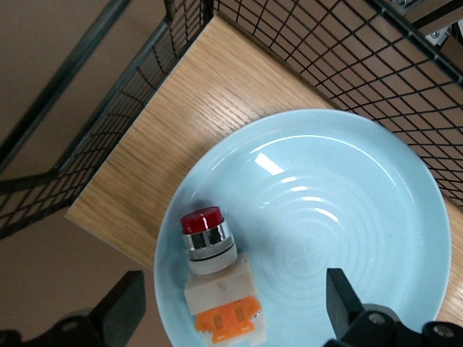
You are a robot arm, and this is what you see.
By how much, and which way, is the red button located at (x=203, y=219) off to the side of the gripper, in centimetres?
left: 1.8 cm
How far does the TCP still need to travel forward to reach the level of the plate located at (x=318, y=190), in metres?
0.039 m
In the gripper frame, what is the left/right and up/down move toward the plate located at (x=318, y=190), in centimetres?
right: 5.1 cm and up: 3.9 cm
